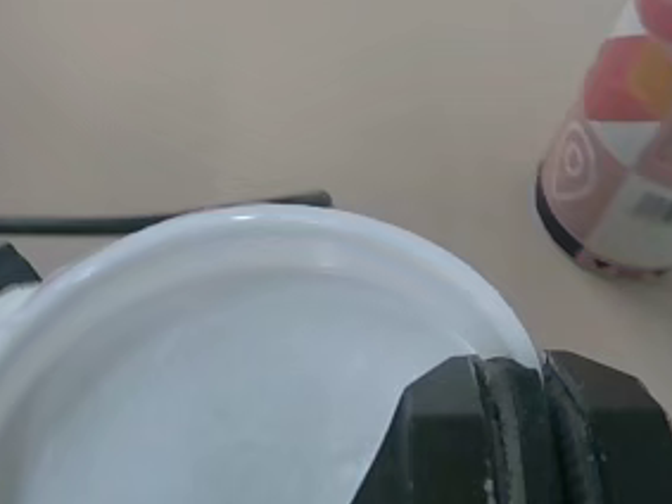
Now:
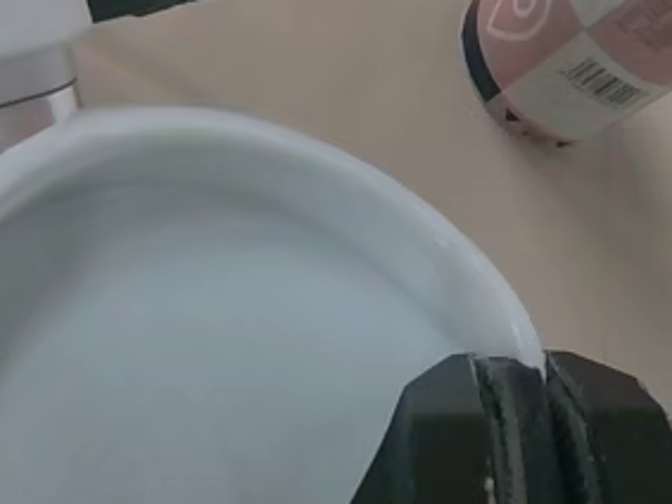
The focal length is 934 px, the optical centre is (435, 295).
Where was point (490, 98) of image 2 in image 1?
[576, 253]
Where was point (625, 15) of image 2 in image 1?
[660, 146]
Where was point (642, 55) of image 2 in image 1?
out of view
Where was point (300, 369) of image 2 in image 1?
out of view
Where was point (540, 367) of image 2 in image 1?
on the gripper
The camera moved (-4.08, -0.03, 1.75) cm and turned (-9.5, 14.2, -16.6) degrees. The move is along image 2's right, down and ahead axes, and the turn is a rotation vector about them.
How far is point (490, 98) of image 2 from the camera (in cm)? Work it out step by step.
Match in image 1: (576, 253)
Lens distortion: small
With the camera's turn undone = (576, 253) rotated by (9.5, -14.2, 16.6) degrees = (375, 107)
Disparity in x = 375 - 490 = -115 px
Pixels from centre = 375 - 435 = -60 px
Depth = (focal length * move right - pixels from centre * move ahead) / disparity = (934 * (-4.08) - (-60) * 1.75) / (-115) = (-3810.72 - (-105)) / (-115) = -3705.72 / (-115) = 32.2 cm
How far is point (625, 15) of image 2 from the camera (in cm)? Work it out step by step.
Match in image 1: (660, 146)
Lens distortion: small
With the camera's turn undone = (660, 146) rotated by (9.5, -14.2, 16.6) degrees = (486, 29)
Disparity in x = 486 - 625 = -139 px
Pixels from centre = 486 - 435 = 51 px
Depth = (focal length * move right - pixels from centre * move ahead) / disparity = (934 * (-4.08) - 51 * 1.75) / (-139) = (-3810.72 - 89.25) / (-139) = -3899.97 / (-139) = 28.1 cm
